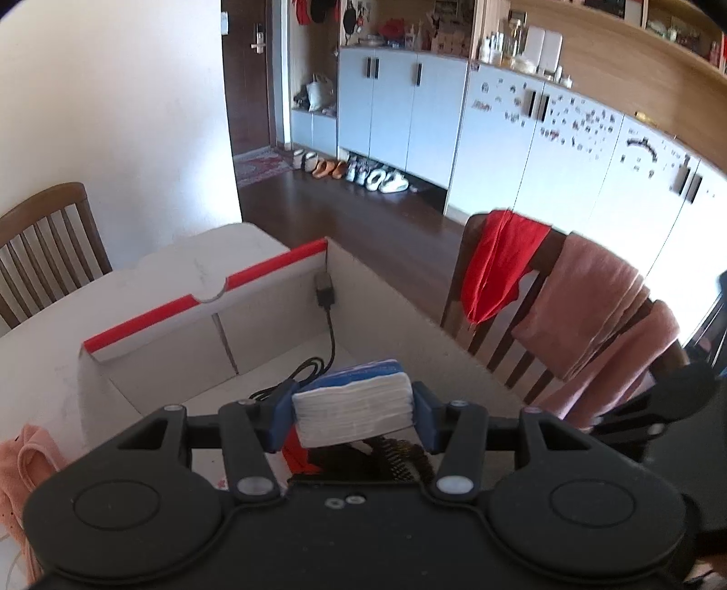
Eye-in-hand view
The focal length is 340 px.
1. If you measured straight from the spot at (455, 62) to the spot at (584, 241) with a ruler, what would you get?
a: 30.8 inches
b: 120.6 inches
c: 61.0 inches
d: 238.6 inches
c
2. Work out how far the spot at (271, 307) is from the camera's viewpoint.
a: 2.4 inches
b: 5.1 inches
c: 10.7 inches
c
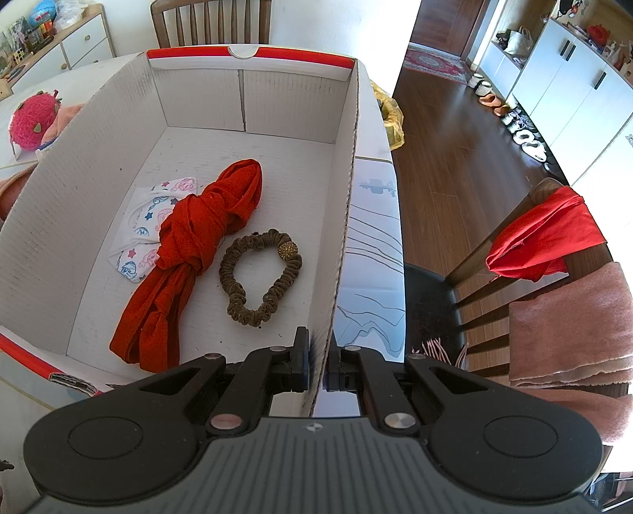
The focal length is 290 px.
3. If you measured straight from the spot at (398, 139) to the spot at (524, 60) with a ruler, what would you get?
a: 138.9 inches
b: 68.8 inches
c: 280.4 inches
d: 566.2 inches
b
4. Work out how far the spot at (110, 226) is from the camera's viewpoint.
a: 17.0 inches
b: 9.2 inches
b
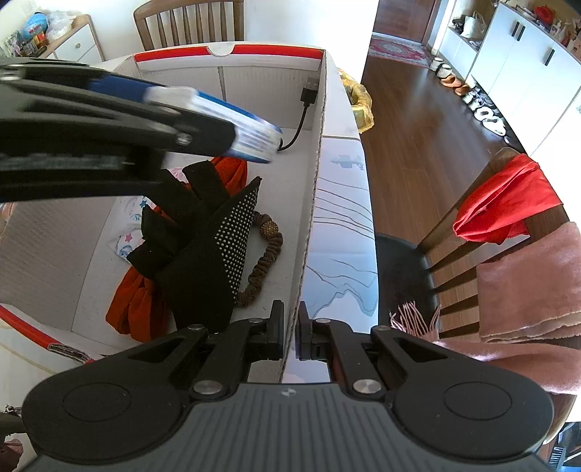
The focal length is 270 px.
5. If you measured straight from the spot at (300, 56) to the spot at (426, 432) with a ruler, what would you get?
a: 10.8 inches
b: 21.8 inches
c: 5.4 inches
a
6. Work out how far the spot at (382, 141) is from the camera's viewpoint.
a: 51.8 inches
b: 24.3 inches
a
